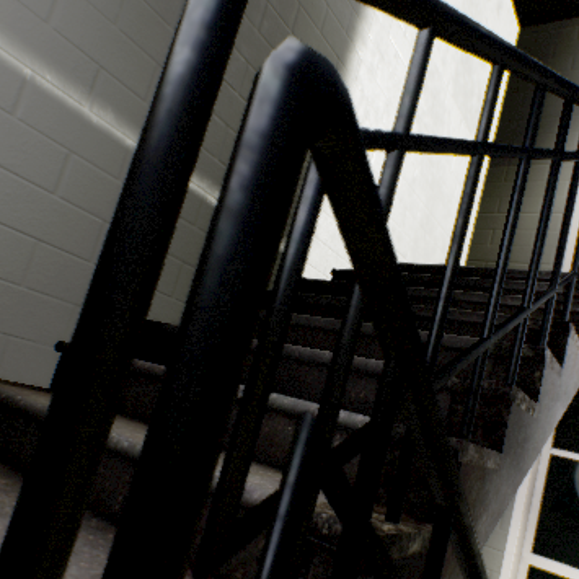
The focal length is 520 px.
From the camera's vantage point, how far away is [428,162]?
419 centimetres

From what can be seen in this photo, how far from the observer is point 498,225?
4969mm

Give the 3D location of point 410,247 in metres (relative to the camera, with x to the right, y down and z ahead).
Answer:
(0.96, -0.31, 4.07)

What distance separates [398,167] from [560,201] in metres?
4.61

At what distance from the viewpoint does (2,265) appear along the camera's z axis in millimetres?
1782

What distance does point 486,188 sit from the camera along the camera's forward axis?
5179mm

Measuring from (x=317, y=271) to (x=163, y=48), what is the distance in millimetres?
1411

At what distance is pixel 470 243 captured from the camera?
507 cm

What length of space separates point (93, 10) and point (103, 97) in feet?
0.91

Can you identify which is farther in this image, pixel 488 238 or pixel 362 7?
pixel 488 238

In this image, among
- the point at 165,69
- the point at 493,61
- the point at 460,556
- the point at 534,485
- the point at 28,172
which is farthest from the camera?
the point at 534,485

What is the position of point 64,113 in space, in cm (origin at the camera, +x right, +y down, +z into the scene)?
(-76, -59, 192)

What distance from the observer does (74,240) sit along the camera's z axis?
196cm

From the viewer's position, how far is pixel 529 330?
1.88m

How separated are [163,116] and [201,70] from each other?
5cm

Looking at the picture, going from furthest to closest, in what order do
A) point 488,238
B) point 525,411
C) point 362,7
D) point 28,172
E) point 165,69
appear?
point 488,238
point 362,7
point 28,172
point 525,411
point 165,69

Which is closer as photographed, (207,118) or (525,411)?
(207,118)

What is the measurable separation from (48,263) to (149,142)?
1.61 metres

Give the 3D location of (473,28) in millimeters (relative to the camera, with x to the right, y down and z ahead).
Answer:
(317, -436, 913)

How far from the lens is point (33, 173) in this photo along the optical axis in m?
1.85

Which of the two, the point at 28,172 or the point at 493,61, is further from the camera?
the point at 28,172

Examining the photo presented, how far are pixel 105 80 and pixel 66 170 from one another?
14.6 inches

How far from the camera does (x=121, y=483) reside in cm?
111
